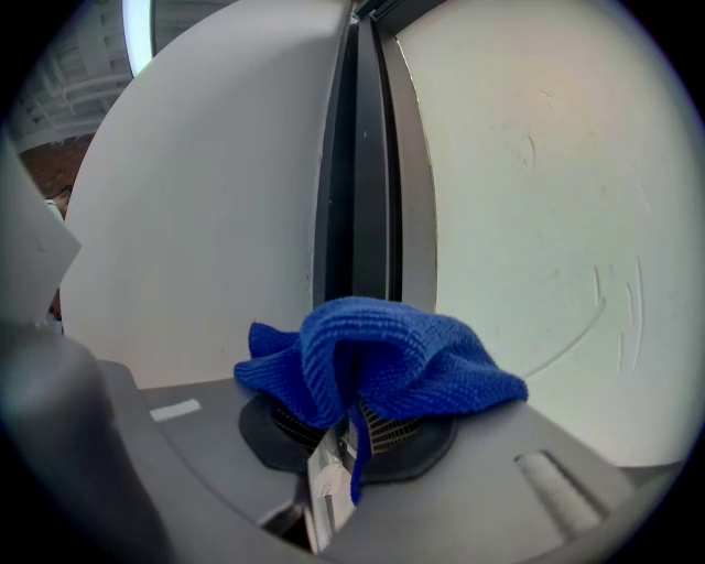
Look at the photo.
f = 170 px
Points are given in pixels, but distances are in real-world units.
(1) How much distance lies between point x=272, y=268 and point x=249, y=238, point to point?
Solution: 3.7 cm
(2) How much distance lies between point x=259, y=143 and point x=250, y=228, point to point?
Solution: 9.8 cm
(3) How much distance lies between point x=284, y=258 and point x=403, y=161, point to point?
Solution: 14.3 cm
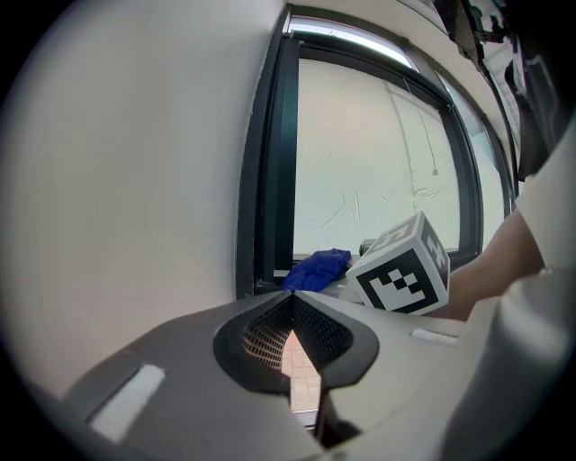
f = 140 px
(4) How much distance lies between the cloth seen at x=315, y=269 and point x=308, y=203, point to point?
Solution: 18.5 cm
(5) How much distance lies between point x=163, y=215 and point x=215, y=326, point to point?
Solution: 9.0 cm
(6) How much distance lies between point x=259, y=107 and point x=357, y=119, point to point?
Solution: 30.8 cm
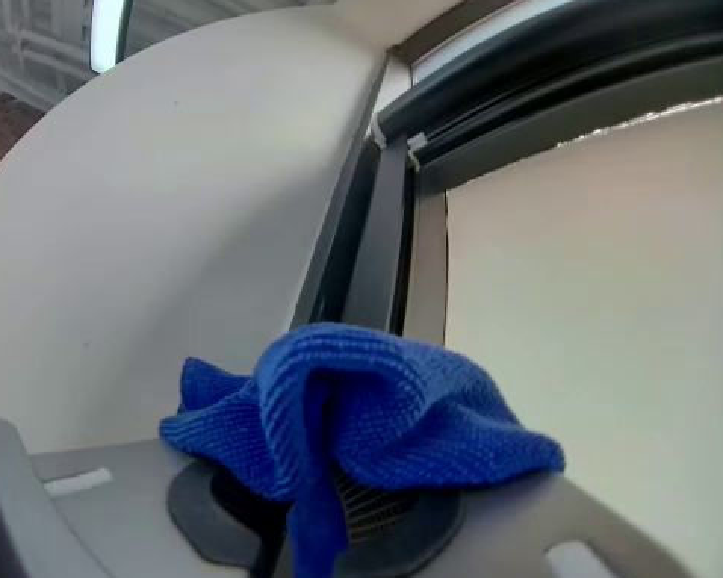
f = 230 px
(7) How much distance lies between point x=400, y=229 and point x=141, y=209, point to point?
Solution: 18.4 cm
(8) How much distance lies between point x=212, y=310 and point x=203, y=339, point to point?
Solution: 2.2 cm
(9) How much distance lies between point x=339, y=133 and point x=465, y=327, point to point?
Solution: 29.9 cm
